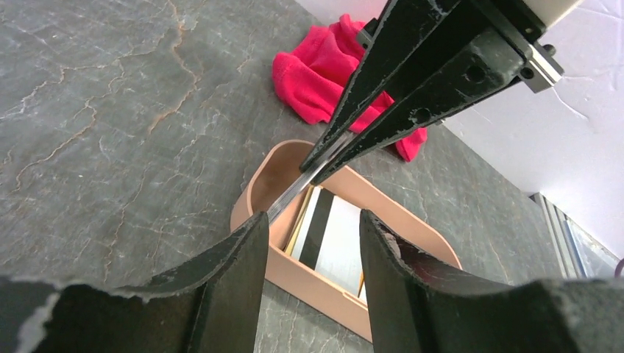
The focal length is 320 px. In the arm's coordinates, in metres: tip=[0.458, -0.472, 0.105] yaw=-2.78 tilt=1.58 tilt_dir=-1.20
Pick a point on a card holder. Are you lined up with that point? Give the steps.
Card holder: pixel (289, 273)
Going straight down, the gripper lands at: (249, 282)
Offset right in the image ≈ 0.015 m
Offset up in the image ≈ -0.002 m
Image right, in the arm's axes = (cos(yaw), sin(yaw)) = (cos(-2.78), sin(-2.78)) = (-0.935, -0.354)
Image up, in the arm's axes = (-sin(yaw), cos(yaw)) = (0.354, -0.935)
Move = offset right × image right + offset up × image up = 0.015 × (-0.935, -0.354) + (-0.002) × (0.354, -0.935) = (-0.015, -0.003) m
Goal = tip + move = (0.458, -0.472) + (-0.015, -0.003) = (0.443, -0.475) m
Length of the move = √((-0.015)² + (-0.003)²) = 0.015 m
Lined up (within 0.02 m)? 0.015 < 0.02, so yes
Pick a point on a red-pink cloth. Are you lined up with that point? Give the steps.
Red-pink cloth: pixel (317, 91)
Going straight down, the gripper lands at: (249, 282)
Offset right in the image ≈ 0.034 m
Offset up in the image ≈ 0.195 m
Image right, in the arm's axes = (cos(yaw), sin(yaw)) = (cos(-2.78), sin(-2.78)) = (-0.935, -0.354)
Image up, in the arm's axes = (-sin(yaw), cos(yaw)) = (0.354, -0.935)
Move = offset right × image right + offset up × image up = 0.034 × (-0.935, -0.354) + 0.195 × (0.354, -0.935) = (0.037, -0.194) m
Goal = tip + move = (0.458, -0.472) + (0.037, -0.194) = (0.495, -0.666) m
Length of the move = √(0.037² + (-0.194)²) = 0.197 m
Lined up (within 0.02 m)? 0.197 ≥ 0.02, so no
